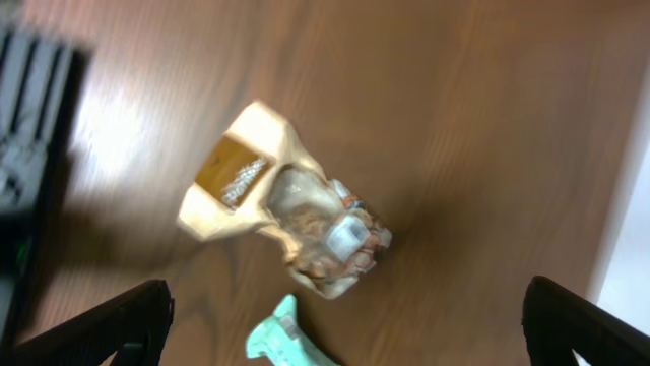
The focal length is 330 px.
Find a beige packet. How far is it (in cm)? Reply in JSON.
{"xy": [260, 191], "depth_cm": 32.8}
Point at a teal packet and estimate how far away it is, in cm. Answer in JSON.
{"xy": [278, 341], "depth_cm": 35.0}
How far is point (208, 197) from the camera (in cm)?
33.2
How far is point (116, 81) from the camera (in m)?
0.332
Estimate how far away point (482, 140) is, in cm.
43.4
